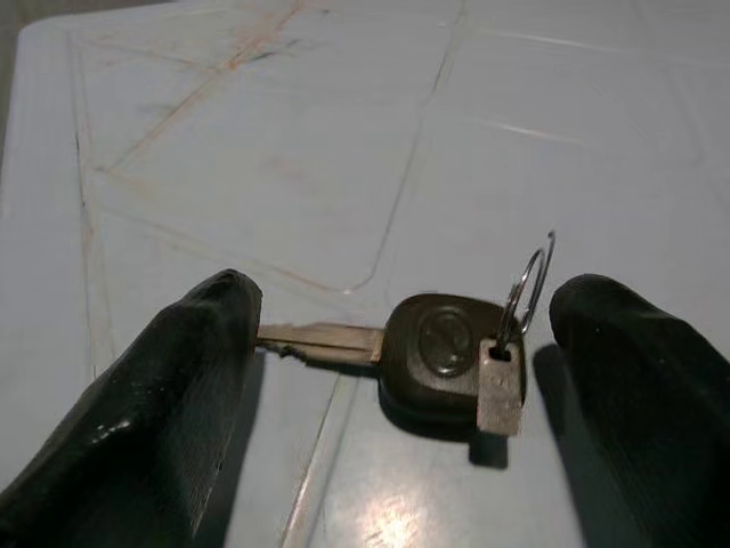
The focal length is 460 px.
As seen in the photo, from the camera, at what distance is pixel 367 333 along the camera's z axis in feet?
0.395

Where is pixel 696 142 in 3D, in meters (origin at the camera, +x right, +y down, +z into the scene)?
(0.143, -0.054, 0.198)

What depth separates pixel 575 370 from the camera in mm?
95

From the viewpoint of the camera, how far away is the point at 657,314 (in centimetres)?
7.9

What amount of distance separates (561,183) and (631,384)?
0.382ft

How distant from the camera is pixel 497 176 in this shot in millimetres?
176

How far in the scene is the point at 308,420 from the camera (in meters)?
0.107

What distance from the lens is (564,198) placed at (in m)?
0.167

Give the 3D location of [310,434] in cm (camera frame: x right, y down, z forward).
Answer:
(-1.2, 3.8, 10.4)

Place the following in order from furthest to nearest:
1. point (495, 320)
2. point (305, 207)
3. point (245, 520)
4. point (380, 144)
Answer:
point (380, 144)
point (305, 207)
point (495, 320)
point (245, 520)

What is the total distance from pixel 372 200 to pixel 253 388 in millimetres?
80

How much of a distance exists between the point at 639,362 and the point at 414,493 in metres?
0.052

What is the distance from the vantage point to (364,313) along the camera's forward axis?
0.423 feet

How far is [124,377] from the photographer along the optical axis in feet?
0.206

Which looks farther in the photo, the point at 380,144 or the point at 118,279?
the point at 380,144

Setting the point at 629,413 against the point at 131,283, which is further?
the point at 131,283

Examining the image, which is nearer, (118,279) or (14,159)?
(118,279)

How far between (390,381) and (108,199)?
4.79 inches

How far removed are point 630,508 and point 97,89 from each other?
0.258 metres

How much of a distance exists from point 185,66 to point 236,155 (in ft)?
0.307

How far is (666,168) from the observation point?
0.183 m

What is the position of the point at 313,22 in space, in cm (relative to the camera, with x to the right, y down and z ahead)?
(-3.2, -15.2, 28.7)

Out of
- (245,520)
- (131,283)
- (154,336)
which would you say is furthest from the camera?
(131,283)
